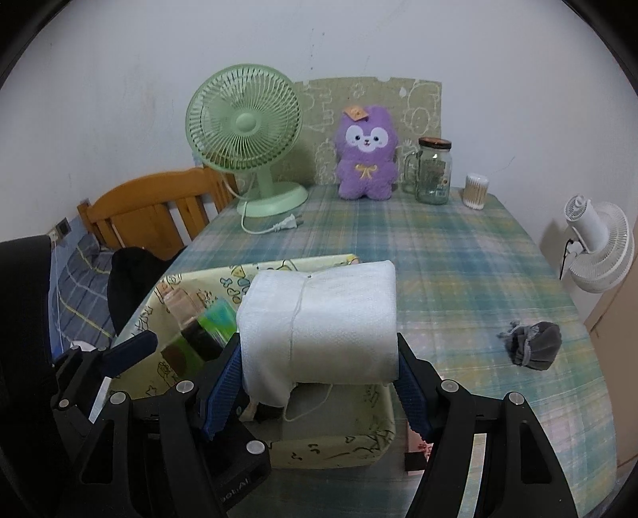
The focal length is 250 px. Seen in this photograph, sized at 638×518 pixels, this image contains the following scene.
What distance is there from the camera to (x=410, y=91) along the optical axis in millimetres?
419

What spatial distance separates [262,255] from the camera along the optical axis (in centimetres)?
39.9

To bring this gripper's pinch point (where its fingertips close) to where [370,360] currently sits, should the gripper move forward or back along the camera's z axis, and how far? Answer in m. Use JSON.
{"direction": "back", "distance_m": 0.034}

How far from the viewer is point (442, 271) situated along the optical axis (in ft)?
1.047

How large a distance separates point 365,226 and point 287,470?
0.390 metres

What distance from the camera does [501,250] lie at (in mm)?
338

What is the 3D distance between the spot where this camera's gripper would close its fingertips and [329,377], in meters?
0.031

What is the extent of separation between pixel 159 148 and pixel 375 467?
896 millimetres

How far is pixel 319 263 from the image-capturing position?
0.210m

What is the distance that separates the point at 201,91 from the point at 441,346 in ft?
1.693

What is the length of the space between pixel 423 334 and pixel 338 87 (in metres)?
0.543

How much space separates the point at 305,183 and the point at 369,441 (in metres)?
0.626

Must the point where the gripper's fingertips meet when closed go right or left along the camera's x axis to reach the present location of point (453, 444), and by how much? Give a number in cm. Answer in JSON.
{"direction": "right", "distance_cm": 3.5}

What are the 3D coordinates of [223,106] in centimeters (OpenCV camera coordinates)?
(-16.0, -29.0, 32.9)

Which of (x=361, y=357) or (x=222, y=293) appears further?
(x=222, y=293)

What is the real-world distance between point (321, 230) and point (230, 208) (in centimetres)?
28.0

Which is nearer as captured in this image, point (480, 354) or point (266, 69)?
point (480, 354)

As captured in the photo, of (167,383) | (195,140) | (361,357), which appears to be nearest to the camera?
(361,357)

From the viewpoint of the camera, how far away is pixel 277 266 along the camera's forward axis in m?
0.211

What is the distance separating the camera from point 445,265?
32.7 cm

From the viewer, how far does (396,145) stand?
51.7 cm

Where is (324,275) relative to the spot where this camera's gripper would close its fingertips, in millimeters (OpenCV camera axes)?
(3, -36, 4)

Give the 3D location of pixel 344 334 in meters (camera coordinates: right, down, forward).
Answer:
(0.012, 0.025, 0.100)

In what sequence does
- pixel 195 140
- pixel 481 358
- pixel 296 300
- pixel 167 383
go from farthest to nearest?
pixel 195 140 > pixel 481 358 > pixel 167 383 > pixel 296 300

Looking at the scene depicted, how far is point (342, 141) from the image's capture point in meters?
0.479

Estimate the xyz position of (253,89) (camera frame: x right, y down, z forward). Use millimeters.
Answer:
(-108, -317, 324)

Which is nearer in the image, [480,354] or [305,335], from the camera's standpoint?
[305,335]
